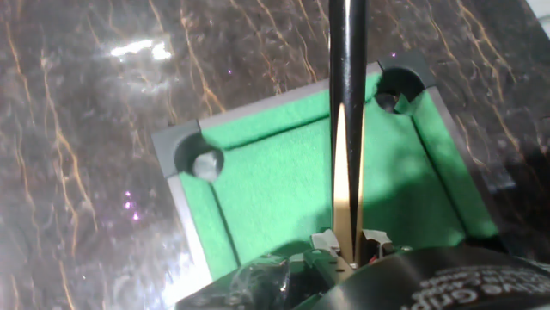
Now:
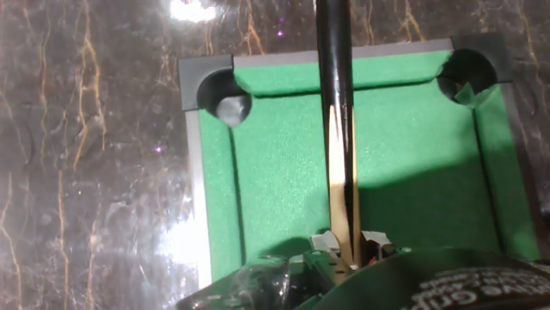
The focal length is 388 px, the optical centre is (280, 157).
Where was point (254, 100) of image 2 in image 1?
[225, 152]
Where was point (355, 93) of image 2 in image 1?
[310, 125]
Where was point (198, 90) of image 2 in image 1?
[174, 156]
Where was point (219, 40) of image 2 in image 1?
[180, 105]
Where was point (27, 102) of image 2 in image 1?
[14, 203]
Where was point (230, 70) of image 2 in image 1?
[198, 132]
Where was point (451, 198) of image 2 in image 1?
[414, 195]
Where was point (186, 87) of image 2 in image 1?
[162, 156]
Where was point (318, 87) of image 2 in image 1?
[277, 128]
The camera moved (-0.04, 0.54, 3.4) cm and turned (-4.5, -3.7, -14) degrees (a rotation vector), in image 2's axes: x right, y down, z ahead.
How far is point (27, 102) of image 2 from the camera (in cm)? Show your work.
Match in image 1: (14, 203)
Lens distortion: small
Corrected for the turn = (14, 203) rotated by (4.5, 3.7, 14) degrees = (50, 111)
Parallax in x = 50 - 27 = 23 px
Pixels from centre = 50 - 280 = -230 px
Depth = (focal length * move right - pixels from centre * move ahead) / parallax = (388 * (-0.04) - (-230) * 3.4) / 23 = (-15.52 - (-782)) / 23 = 766.48 / 23 = 33.3 cm
